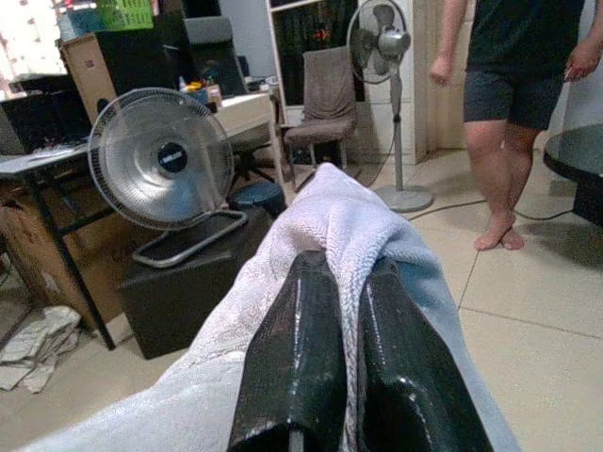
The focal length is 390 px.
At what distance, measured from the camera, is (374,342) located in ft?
0.209

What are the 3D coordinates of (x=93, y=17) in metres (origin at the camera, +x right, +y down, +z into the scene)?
(-0.677, -0.668, 1.239)

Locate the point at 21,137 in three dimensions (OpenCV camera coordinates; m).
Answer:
(-0.886, -0.272, 1.204)

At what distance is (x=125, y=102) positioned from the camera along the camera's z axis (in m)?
1.114

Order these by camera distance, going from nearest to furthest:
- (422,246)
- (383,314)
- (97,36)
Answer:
(383,314) < (422,246) < (97,36)

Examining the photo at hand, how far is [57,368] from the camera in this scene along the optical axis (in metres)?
1.258

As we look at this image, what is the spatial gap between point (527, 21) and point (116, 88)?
4.176 ft

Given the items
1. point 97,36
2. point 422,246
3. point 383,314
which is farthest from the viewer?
point 97,36

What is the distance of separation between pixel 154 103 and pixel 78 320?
31.72 inches

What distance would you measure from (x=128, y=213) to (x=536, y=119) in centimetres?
137.6

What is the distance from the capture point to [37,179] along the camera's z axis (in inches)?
43.53

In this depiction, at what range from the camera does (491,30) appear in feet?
3.955

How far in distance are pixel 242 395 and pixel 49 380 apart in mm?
1470

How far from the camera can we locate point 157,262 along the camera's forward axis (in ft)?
3.789

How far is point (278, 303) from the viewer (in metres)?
0.071

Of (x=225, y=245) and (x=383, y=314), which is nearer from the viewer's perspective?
(x=383, y=314)

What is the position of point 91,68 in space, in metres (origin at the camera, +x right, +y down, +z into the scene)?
(-0.677, -0.500, 1.226)

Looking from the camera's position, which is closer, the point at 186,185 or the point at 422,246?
the point at 422,246

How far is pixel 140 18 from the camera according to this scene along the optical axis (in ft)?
4.139

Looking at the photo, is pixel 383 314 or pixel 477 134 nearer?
pixel 383 314

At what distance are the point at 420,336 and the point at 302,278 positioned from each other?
2.4cm

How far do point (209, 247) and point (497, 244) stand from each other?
1107mm

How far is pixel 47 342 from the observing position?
1267mm
